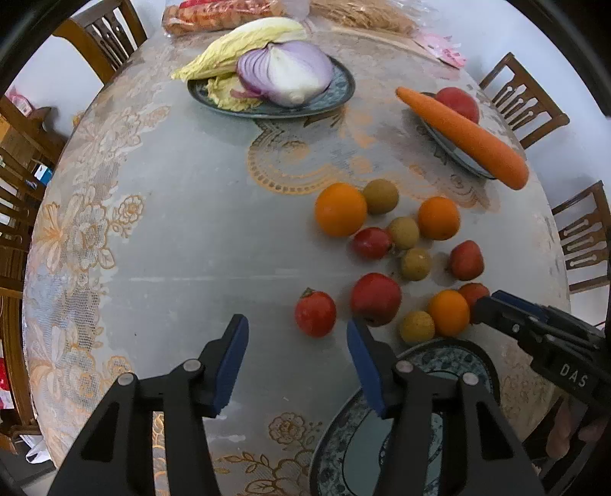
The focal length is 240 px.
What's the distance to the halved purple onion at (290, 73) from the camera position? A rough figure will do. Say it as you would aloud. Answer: fifteen centimetres
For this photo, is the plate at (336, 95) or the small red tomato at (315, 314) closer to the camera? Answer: the small red tomato
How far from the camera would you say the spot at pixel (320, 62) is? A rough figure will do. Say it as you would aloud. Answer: sixteen centimetres
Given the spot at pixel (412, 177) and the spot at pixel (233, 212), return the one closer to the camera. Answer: the spot at pixel (233, 212)
